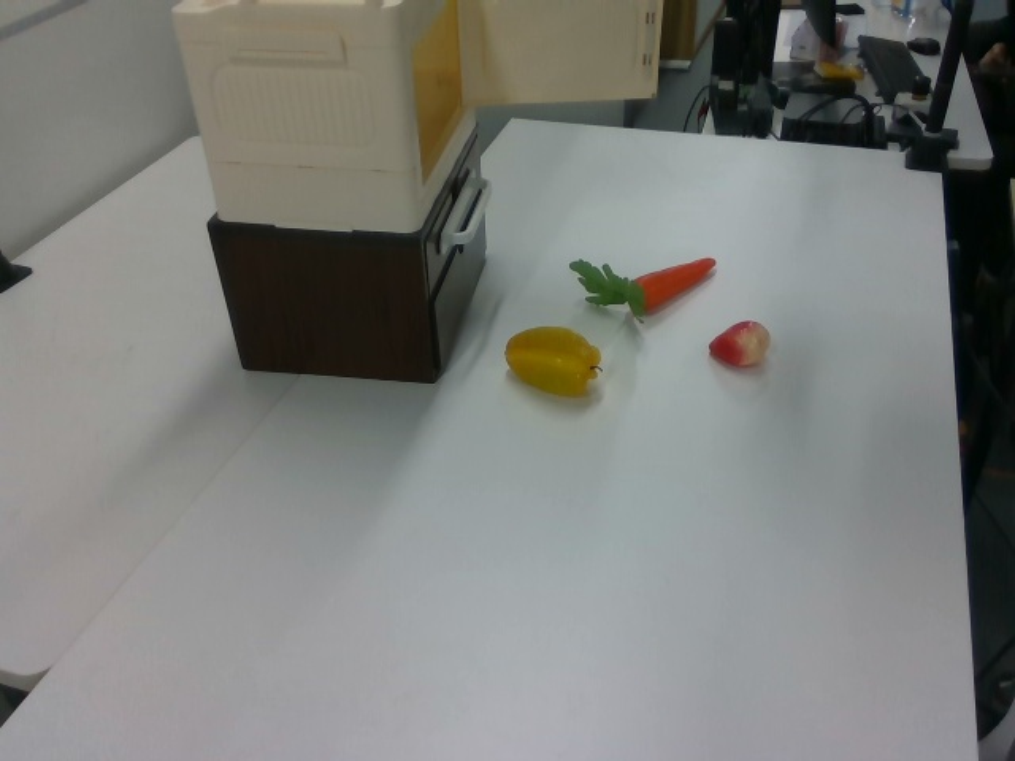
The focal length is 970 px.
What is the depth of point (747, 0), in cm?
104.2
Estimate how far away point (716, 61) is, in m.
1.05
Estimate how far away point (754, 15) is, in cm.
109.1
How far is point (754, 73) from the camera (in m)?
1.16
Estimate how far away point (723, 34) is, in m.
1.04
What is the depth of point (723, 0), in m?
1.05
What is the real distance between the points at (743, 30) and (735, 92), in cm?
6.6
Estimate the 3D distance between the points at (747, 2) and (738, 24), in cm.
3.3
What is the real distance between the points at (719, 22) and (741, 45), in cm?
5.5
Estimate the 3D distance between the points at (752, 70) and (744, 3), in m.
0.13
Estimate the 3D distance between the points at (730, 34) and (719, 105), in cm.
8.6
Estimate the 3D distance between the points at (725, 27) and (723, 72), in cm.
4.6
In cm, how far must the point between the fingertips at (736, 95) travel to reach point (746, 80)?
4.4
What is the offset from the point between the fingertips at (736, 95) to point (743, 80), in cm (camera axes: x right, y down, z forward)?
1.5, -2.8, 3.1
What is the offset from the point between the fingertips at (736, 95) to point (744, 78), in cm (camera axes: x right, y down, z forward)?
1.6, -3.0, 2.9
